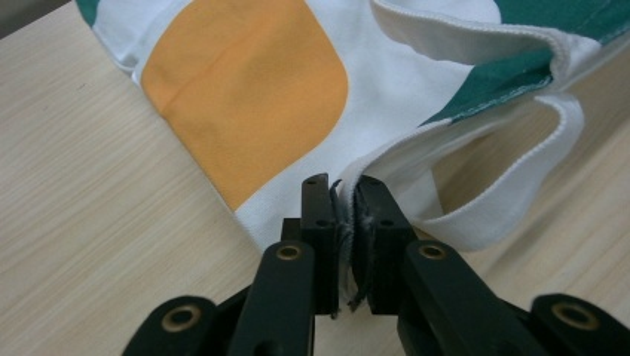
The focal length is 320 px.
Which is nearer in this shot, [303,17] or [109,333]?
[109,333]

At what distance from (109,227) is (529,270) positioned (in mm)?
213

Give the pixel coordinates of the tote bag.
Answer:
(297, 111)

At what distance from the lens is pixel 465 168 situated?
162mm

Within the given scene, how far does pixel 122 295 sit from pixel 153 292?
0.017 m

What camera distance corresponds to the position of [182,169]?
0.652ft

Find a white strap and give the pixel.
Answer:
(519,178)

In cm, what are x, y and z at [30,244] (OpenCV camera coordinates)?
(-16.9, 3.9, 19.0)

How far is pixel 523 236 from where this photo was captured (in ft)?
0.444

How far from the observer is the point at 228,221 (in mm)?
173

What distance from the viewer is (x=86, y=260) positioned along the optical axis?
176 millimetres

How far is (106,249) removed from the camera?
0.582ft

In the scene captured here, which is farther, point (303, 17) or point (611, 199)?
point (303, 17)

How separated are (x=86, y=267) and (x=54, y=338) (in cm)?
3.5

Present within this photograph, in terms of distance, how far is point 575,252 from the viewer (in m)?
0.128

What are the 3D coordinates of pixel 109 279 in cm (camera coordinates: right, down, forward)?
(-10.8, 5.3, 16.7)

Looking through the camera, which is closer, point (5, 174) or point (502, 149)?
point (502, 149)

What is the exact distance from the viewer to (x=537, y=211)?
14.0cm
